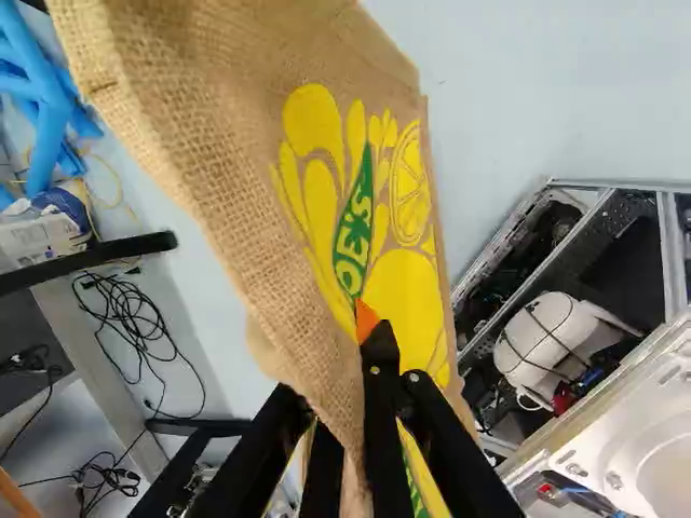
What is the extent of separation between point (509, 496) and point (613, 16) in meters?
0.996

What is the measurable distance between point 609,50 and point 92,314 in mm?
1990

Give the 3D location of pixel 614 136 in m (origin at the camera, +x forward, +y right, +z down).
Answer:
(0.640, 0.665, -0.340)

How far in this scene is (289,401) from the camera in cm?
11.3

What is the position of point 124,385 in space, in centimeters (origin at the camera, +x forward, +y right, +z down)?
(123.8, -112.8, 57.2)

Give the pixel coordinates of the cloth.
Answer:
[405,285]

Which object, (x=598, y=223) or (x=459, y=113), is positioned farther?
(x=459, y=113)

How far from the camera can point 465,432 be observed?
0.099m

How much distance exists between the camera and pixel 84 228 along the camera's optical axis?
90.3 centimetres

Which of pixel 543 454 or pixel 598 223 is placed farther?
pixel 598 223

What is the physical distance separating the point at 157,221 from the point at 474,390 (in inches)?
43.51

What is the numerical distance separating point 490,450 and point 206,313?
102.4 cm

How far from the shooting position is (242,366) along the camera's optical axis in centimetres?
108.4

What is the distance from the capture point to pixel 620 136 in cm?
63.8

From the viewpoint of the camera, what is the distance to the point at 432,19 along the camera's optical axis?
0.624 meters

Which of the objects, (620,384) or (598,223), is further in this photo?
(598,223)

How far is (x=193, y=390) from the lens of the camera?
3.879 ft

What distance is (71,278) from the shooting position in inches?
41.77
